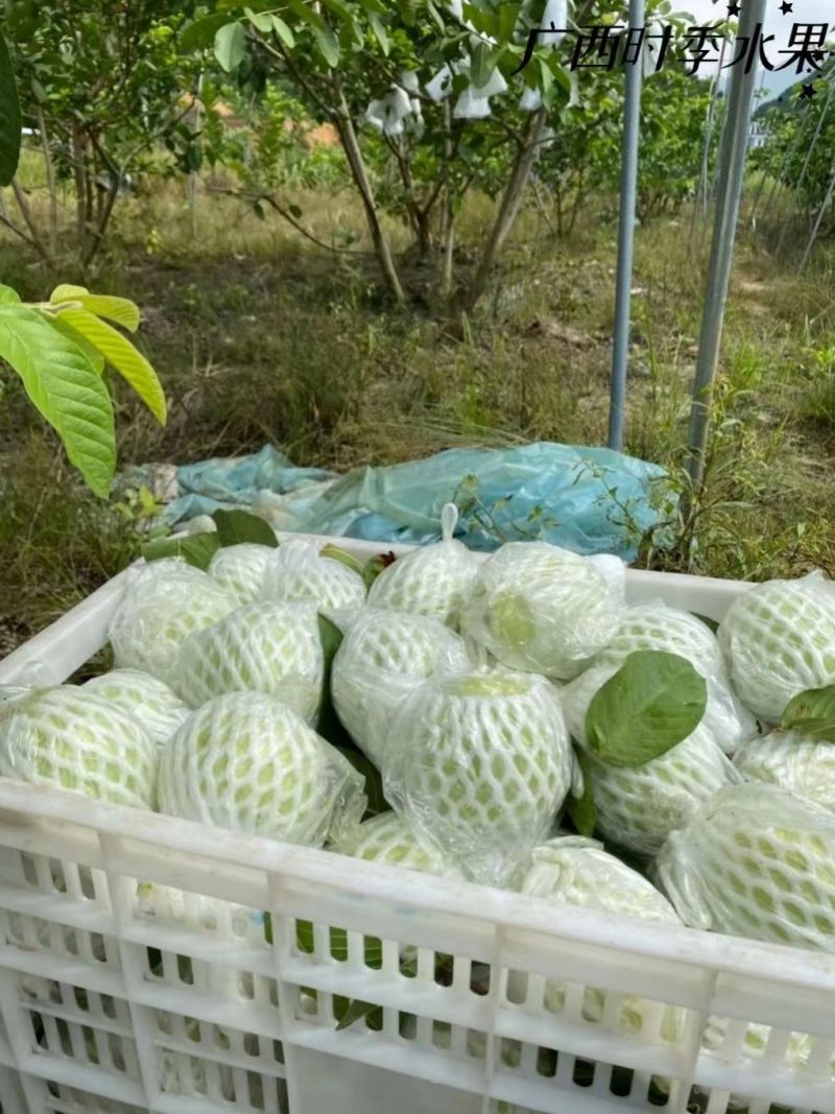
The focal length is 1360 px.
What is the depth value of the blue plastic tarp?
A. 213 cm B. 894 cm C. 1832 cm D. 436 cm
A. 213 cm
